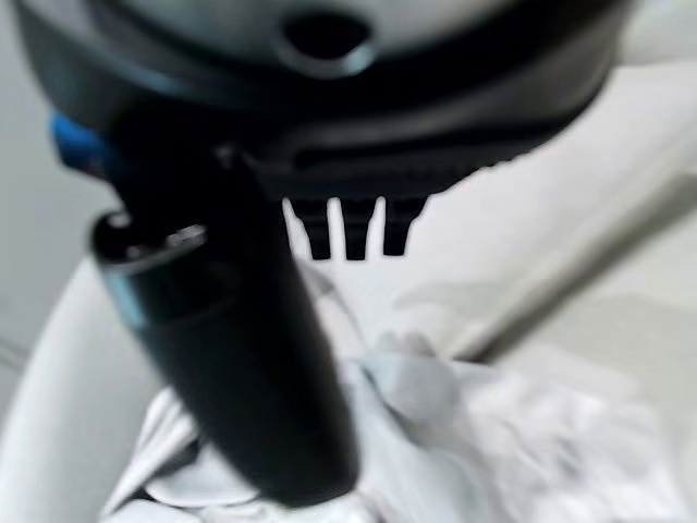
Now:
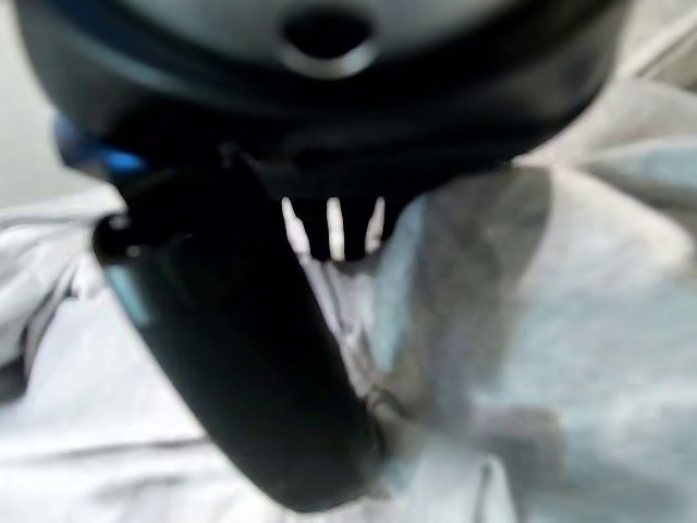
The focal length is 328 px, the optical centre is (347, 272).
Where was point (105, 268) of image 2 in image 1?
on the gripper
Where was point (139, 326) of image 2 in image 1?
on the gripper
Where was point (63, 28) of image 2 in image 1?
on the gripper
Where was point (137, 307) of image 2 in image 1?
on the gripper
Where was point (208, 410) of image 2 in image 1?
on the gripper
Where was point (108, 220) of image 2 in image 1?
on the gripper
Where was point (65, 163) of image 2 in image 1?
on the gripper
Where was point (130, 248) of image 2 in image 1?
on the gripper
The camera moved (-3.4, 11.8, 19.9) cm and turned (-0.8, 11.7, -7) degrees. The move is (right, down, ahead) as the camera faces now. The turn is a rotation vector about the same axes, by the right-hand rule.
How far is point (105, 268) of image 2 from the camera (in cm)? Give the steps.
In image 1: it moves with the camera, so can't triangulate
Depth ≈ 4.8 cm
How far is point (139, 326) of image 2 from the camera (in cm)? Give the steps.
In image 1: it moves with the camera, so can't triangulate
Depth ≈ 5.3 cm
